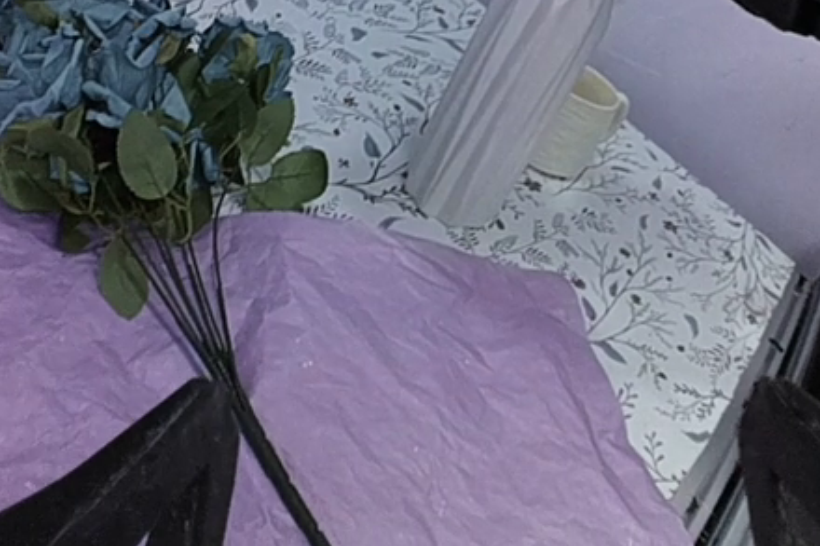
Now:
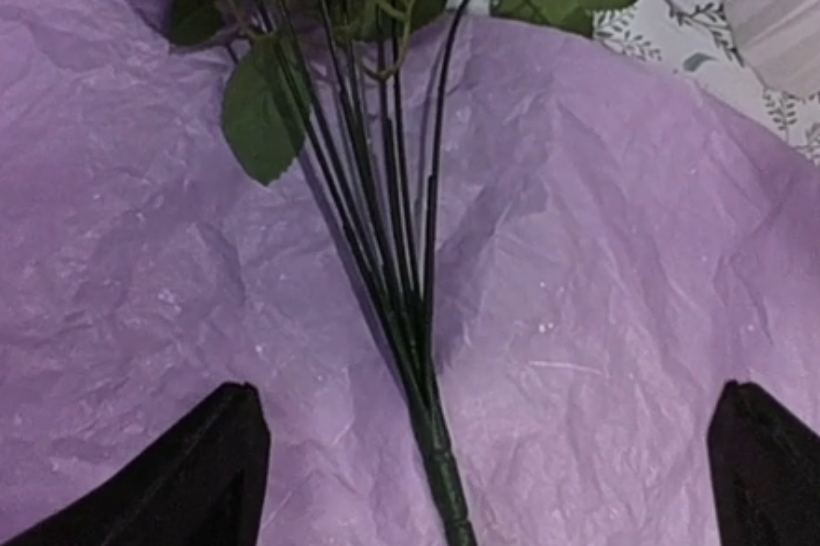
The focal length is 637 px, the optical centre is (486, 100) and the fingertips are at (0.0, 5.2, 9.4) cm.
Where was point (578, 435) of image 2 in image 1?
[351, 428]
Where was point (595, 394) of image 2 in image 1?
[354, 402]
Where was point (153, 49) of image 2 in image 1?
[52, 256]
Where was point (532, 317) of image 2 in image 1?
[297, 360]
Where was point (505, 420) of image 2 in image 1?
[296, 420]
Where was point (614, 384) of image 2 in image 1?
[366, 396]
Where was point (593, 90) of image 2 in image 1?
[306, 237]
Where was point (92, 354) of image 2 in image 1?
[46, 413]
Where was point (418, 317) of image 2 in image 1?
[228, 365]
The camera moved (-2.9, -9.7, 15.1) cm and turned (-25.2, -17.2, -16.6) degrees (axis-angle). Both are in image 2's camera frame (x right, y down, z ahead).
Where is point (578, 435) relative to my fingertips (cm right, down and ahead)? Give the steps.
Match in image 1: (351, 428)
Lens distortion: large, but it has little effect on this depth
With the camera's turn undone = (351, 428) rotated by (25.2, 17.2, 16.6) degrees = (510, 102)
Parallax in y = 102 − 435 = -333 px
Pixels from centre = 102 − 100 = 2 px
Depth = (focal length × move down − pixels from centre × move ahead) ÷ parallax = (637 × (-9.7) − 2 × 15.1) ÷ (-333) = (-6178.9 − 30.2) ÷ (-333) = -6209.1 ÷ (-333) = 18.6 cm
Right of the camera ≈ 3.0 cm
Down from the camera ≈ 10.9 cm
From the fingertips = (right, down, depth) − fingertips = (3.0, 10.9, 18.6) − (0.0, 5.2, 9.4) = (3.0, 5.7, 9.2) cm
Between the fingers? no
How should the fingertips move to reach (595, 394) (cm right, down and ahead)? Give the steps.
Match in image 1: (354, 402)
Lens distortion: large, but it has little effect on this depth
With the camera's turn undone = (354, 402) rotated by (25.2, 17.2, 16.6) degrees = (517, 83)
Parallax in y = 83 − 394 = -311 px
Pixels from centre = 83 − 100 = -17 px
Depth = (focal length × move down − pixels from centre × move ahead) ÷ parallax = (637 × (-9.7) − (-17) × 15.1) ÷ (-311) = (-6178.9 − (-256.7)) ÷ (-311) = -5922.2 ÷ (-311) = 19.0 cm
Right of the camera ≈ 3.5 cm
Down from the camera ≈ 9.5 cm
From the fingertips = (right, down, depth) − fingertips = (3.5, 9.5, 19.0) − (0.0, 5.2, 9.4) = (3.5, 4.3, 9.6) cm
Between the fingers? no
